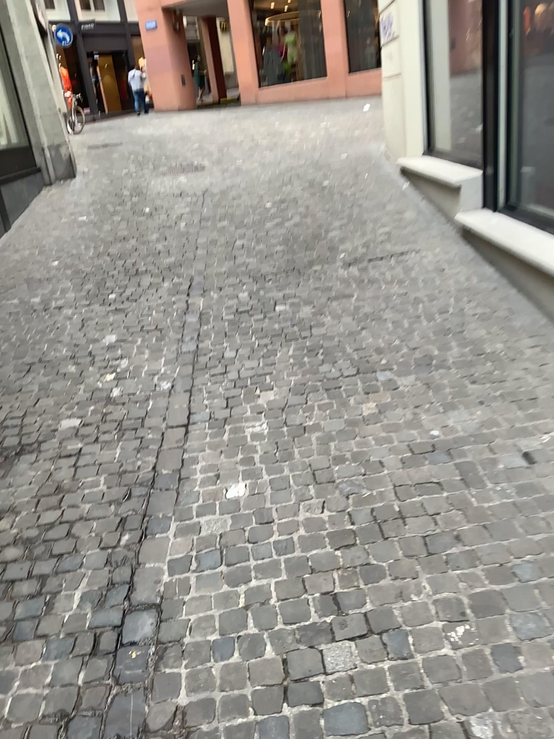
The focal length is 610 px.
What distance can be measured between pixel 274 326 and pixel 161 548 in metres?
2.13

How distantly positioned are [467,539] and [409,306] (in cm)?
224

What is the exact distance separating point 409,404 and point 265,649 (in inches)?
60.8

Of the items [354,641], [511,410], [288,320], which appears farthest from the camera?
[288,320]

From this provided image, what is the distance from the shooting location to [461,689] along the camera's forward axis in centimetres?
165

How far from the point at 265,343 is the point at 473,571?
2.23m

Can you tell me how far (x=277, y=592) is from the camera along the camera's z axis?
209cm

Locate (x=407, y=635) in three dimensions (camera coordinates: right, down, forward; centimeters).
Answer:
(40, 83, 185)

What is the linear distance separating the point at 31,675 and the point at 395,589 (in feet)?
3.90

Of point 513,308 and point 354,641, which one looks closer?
point 354,641

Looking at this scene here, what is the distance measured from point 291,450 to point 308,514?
0.48 metres

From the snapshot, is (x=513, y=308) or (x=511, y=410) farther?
(x=513, y=308)

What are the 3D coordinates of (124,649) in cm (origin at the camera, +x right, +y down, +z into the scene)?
(-49, 93, 197)

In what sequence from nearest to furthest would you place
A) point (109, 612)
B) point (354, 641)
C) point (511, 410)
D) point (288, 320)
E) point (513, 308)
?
point (354, 641) → point (109, 612) → point (511, 410) → point (513, 308) → point (288, 320)

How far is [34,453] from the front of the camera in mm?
3213

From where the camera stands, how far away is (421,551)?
2.18 metres

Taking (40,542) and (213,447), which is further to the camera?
(213,447)

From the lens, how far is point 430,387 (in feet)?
10.5

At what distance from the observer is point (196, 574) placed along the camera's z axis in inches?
87.7

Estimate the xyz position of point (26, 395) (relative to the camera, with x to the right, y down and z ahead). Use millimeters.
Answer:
(-1538, 210, 3771)

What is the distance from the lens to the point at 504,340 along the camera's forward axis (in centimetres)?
346

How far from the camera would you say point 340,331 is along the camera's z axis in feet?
13.2

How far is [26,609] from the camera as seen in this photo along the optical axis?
2174 mm
